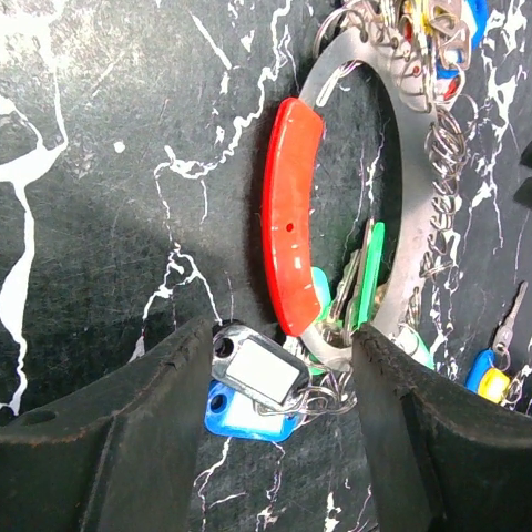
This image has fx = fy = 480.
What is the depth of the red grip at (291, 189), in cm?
16.4
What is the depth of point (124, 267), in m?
0.138
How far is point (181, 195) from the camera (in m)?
0.144
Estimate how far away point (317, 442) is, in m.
0.219
